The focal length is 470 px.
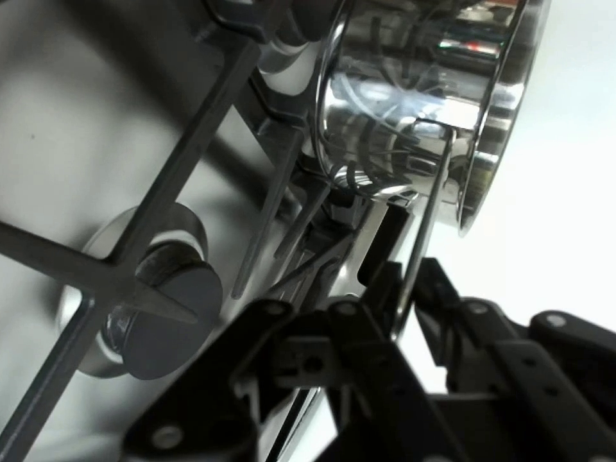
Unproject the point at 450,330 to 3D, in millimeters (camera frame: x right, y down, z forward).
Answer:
(38, 26, 124)

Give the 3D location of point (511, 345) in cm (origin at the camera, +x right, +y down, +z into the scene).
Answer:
(4.4, 2.5, 10.1)

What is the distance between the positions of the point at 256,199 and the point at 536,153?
1.241 feet

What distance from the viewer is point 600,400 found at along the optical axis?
10.7 cm

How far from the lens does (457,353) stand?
0.403ft

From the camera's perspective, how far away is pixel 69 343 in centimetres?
18.5

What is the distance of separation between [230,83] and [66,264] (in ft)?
0.35

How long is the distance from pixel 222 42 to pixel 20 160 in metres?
0.11

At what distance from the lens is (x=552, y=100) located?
58.2 centimetres

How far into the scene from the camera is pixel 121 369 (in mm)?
313

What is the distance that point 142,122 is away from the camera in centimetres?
26.7

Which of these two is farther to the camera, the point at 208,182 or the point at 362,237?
the point at 362,237

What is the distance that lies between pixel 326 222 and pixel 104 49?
0.25m

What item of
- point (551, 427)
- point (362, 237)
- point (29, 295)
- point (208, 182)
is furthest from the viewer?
point (362, 237)

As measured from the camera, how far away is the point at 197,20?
21.8cm

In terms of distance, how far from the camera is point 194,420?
8.6cm

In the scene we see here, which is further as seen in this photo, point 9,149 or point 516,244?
point 516,244

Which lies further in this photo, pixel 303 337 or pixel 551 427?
pixel 303 337

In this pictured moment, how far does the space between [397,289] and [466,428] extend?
0.192ft

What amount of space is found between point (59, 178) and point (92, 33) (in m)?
0.07

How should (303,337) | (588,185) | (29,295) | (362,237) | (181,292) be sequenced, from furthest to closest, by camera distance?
(588,185)
(362,237)
(181,292)
(29,295)
(303,337)

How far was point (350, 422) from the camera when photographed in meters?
0.09

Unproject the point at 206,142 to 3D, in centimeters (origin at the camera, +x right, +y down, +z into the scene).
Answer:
(-4.6, -4.0, 21.6)
